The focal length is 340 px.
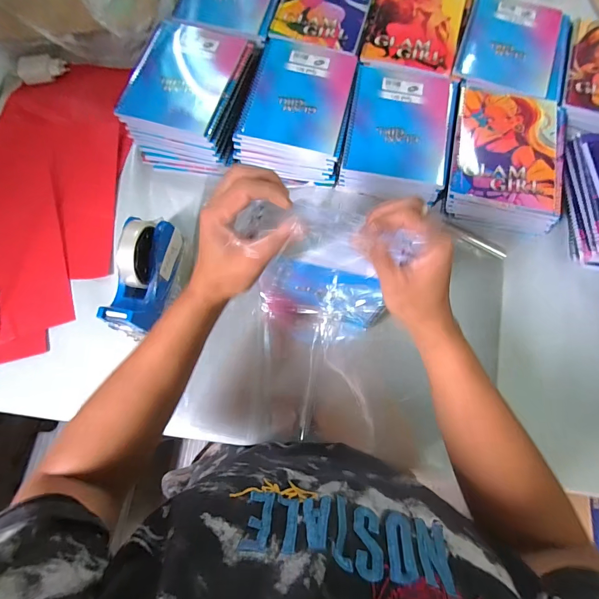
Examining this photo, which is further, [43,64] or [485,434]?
[43,64]

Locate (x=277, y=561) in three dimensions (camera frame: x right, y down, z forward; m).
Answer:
(-0.012, 0.144, 0.188)

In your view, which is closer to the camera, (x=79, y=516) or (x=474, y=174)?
(x=79, y=516)

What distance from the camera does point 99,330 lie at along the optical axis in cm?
49.1

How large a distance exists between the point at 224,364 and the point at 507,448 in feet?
1.137

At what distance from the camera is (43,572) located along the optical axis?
0.188m

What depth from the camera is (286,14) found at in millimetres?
572

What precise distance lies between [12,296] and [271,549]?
541 millimetres

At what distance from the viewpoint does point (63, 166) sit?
1.844ft

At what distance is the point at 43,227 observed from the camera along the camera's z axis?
1.752 feet

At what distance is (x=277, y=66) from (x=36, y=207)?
0.440 metres

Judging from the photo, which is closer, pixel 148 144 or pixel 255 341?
pixel 255 341

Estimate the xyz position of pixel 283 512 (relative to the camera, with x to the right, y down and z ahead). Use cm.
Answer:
(-1.1, 14.0, 22.5)

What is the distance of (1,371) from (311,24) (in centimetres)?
71.9

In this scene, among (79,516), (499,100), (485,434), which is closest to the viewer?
(79,516)

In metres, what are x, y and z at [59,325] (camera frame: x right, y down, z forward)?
(-0.351, 0.039, 0.501)

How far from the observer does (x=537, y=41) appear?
0.571 metres

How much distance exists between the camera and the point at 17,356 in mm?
489

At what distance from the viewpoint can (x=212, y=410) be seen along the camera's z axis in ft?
1.540

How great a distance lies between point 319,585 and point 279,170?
52.1cm

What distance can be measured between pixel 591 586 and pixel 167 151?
0.674 m

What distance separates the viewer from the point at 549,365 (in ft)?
1.662

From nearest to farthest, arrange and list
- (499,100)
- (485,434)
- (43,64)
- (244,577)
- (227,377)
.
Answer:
(244,577)
(485,434)
(227,377)
(499,100)
(43,64)
